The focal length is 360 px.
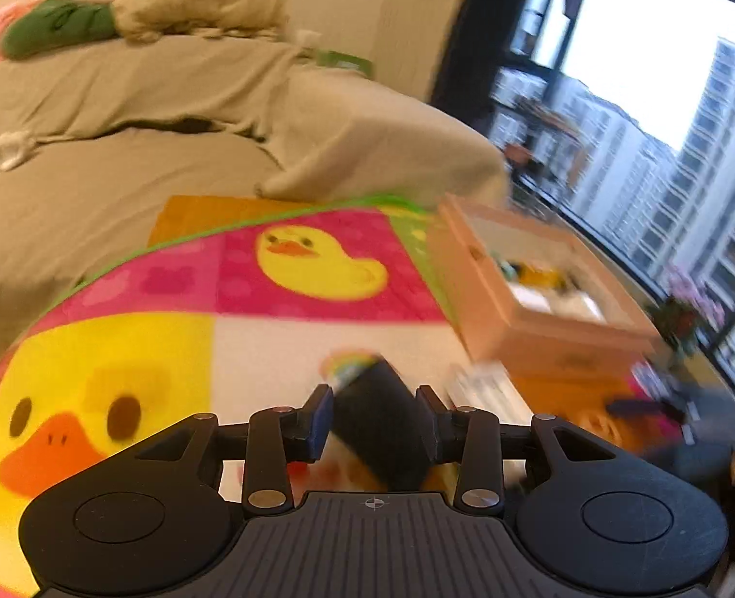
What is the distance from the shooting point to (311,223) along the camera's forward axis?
388 mm

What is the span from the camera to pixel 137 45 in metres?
0.609

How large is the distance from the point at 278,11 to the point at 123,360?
974 mm

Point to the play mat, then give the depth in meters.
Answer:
(130, 355), 0.191 meters

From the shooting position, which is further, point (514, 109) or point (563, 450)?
point (514, 109)

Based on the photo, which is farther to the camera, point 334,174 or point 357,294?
point 334,174

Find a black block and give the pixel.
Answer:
(382, 427)

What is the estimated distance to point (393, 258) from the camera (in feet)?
1.221

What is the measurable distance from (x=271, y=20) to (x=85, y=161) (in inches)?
23.09

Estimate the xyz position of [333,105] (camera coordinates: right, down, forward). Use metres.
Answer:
(-0.048, -0.266, 0.449)

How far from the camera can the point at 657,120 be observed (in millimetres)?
1595

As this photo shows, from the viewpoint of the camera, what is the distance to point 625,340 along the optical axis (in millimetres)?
269

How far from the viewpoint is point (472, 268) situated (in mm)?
299

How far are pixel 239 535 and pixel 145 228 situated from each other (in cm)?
49.0

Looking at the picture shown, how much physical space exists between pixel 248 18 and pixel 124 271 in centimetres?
83.7

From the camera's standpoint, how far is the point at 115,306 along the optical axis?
0.219 metres

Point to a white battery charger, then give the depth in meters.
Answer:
(484, 391), 0.222 meters

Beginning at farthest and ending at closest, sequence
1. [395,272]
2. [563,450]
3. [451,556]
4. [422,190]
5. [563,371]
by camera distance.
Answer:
[422,190] → [395,272] → [563,371] → [563,450] → [451,556]

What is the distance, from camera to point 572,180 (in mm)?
1995

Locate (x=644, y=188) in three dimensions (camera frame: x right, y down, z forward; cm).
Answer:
(185.2, -75.7, 182.4)
